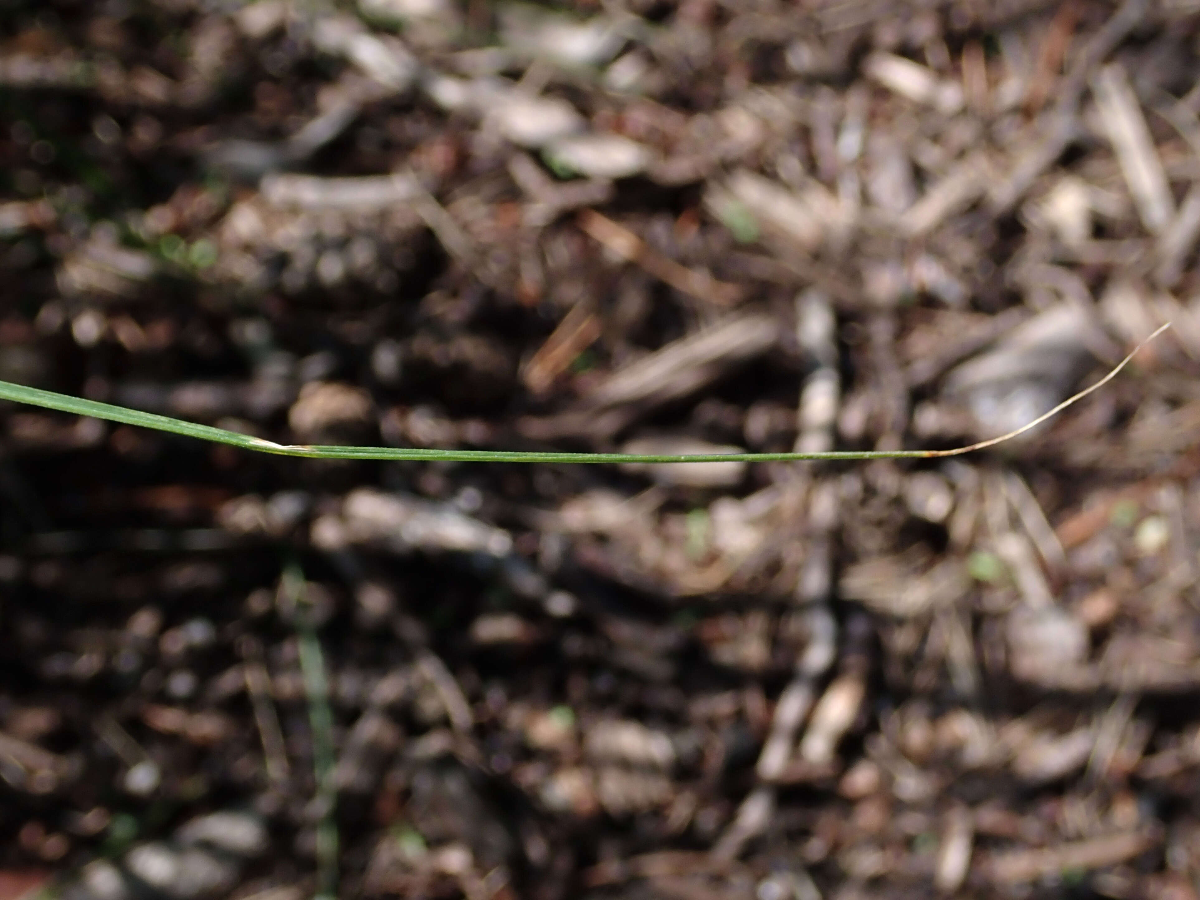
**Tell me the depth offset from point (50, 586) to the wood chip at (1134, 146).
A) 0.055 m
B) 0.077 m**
A)

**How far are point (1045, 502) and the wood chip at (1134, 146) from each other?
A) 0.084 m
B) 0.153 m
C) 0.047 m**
A)

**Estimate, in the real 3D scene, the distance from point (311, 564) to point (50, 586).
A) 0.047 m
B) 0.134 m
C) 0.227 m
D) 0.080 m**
A)

